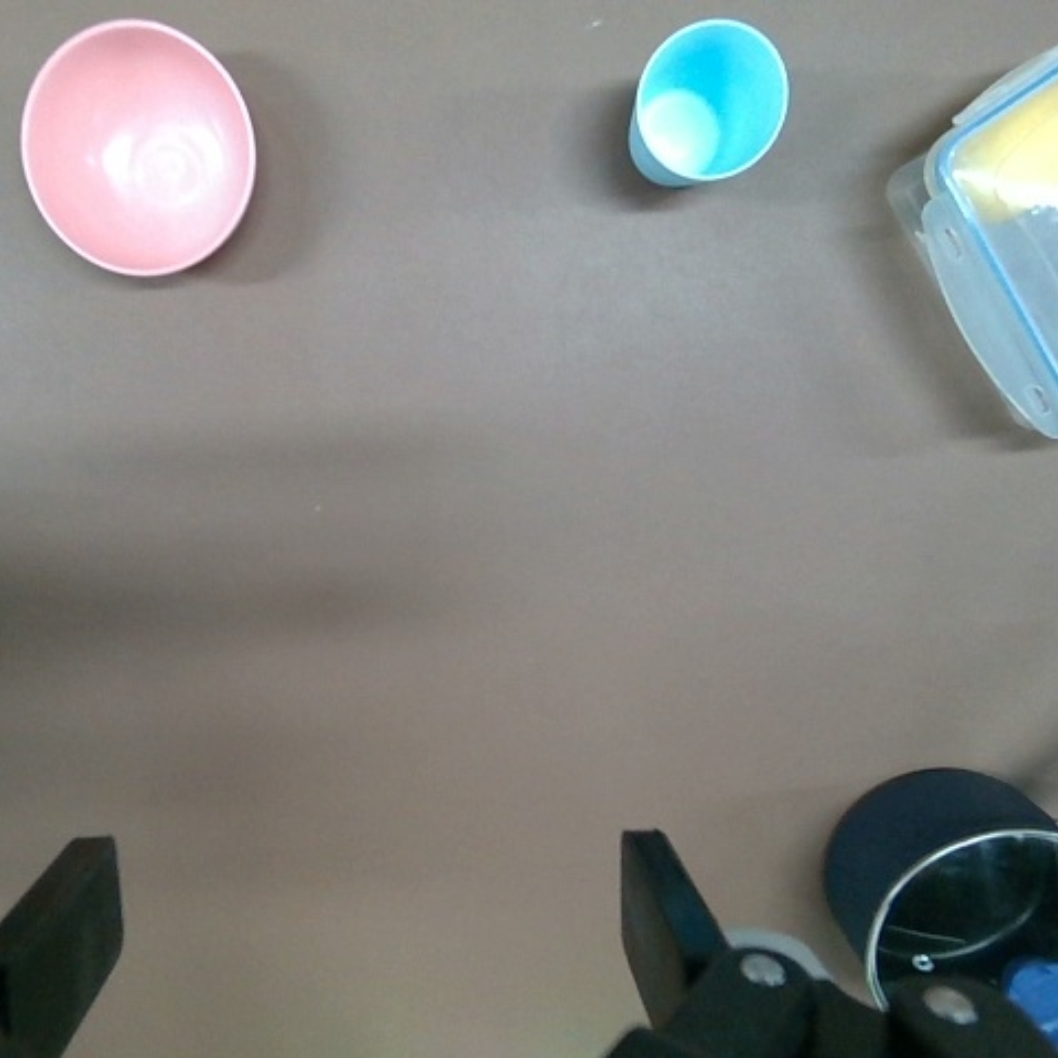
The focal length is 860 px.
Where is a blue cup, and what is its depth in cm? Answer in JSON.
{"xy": [713, 93], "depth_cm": 48.7}
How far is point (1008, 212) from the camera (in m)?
0.449
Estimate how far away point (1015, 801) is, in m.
0.548
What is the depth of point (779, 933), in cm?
62.2
